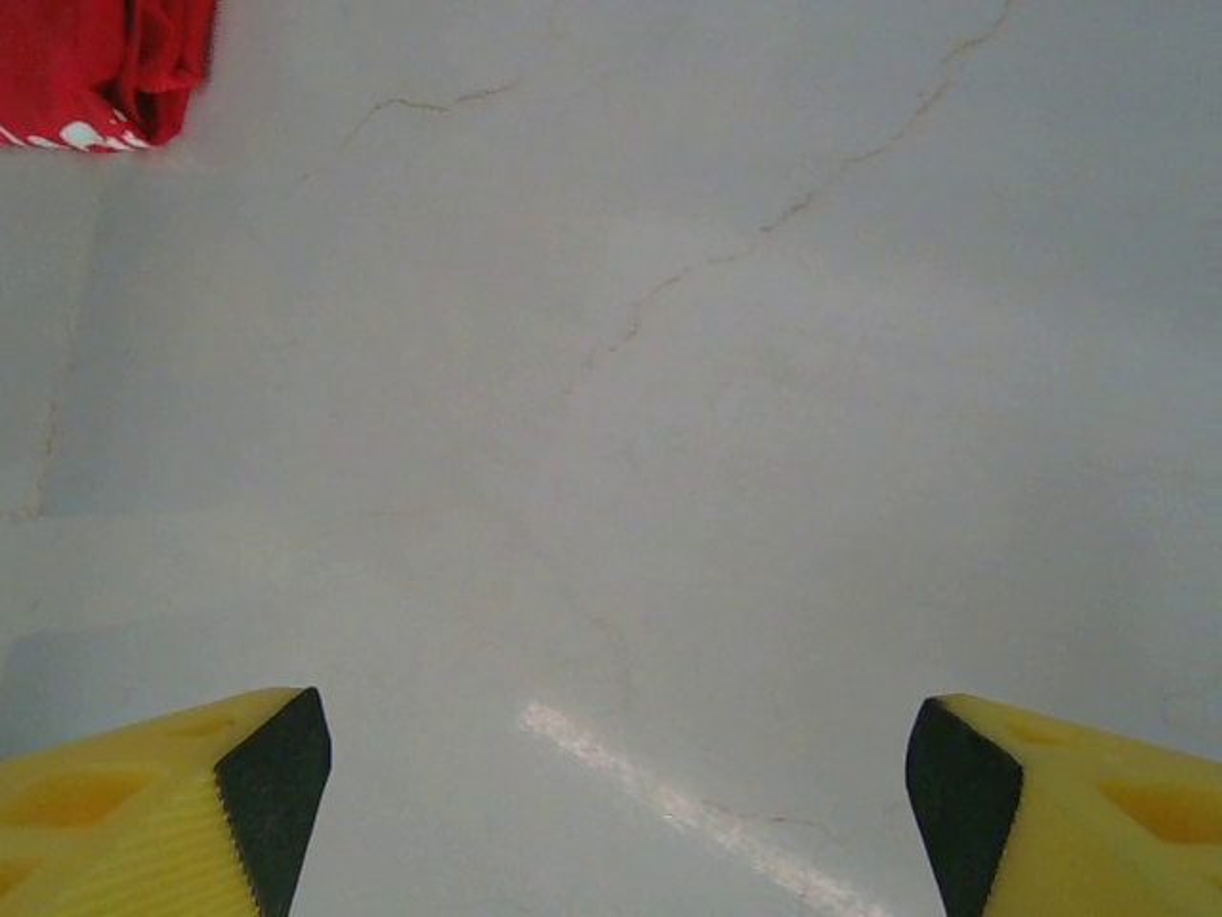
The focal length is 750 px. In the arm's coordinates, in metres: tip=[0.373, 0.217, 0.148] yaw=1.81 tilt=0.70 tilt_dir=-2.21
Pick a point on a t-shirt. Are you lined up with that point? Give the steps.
T-shirt: pixel (96, 65)
Where the gripper would land if lowered vertically: (840, 601)
Gap right in the image ≈ -0.324 m
Gap up in the image ≈ 0.225 m
Image right, in the arm's axes = (cos(yaw), sin(yaw)) = (cos(1.81), sin(1.81)) = (-0.237, 0.972)
Image up, in the arm's axes = (-sin(yaw), cos(yaw)) = (-0.972, -0.237)
Move = gap right * image right + gap up * image up = -0.324 * (-0.237, 0.972) + 0.225 * (-0.972, -0.237) = (-0.142, -0.368) m
Goal = tip + move = (0.373, 0.217) + (-0.142, -0.368) = (0.231, -0.151) m
Length of the move = sqrt((-0.142)^2 + (-0.368)^2) = 0.394 m
Lined up (within 0.02 m)? 0.394 >= 0.02, so no
